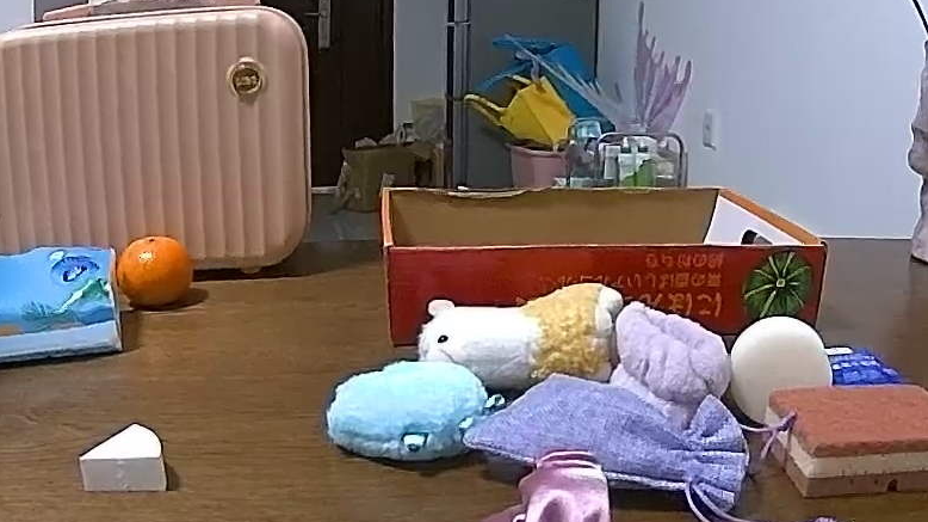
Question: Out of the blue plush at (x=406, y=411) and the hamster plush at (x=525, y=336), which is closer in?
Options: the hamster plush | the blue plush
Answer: the blue plush

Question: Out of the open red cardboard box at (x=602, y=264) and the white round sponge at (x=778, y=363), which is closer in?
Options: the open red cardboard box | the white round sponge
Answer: the white round sponge

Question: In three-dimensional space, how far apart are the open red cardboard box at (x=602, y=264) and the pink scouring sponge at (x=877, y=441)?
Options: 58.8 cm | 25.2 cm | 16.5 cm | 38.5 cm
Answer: 25.2 cm

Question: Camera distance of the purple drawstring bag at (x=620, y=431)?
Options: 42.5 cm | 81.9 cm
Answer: 42.5 cm

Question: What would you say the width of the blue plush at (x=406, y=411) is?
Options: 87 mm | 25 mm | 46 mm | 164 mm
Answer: 87 mm

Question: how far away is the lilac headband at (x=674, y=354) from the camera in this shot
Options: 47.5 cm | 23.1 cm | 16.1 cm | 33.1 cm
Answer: 47.5 cm

